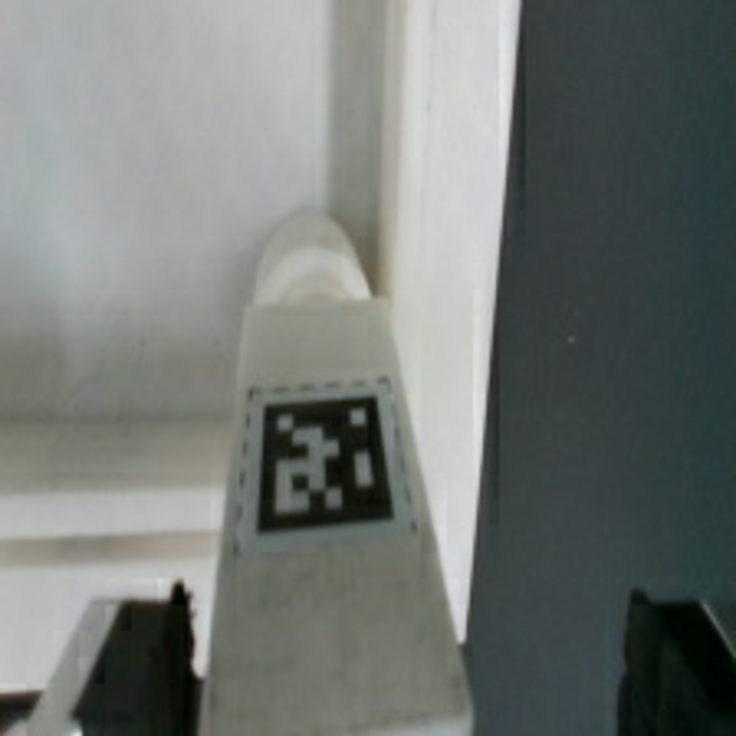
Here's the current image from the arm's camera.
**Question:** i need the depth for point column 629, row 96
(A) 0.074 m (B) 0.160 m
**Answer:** B

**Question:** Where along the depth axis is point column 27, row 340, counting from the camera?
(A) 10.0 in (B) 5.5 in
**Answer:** B

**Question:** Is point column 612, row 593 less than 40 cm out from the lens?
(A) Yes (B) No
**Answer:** A

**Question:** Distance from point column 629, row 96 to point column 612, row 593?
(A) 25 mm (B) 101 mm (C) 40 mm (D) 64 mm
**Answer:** B

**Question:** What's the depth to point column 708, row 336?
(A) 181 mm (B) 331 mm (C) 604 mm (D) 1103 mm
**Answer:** A

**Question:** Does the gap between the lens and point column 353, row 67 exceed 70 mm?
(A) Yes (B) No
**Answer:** A

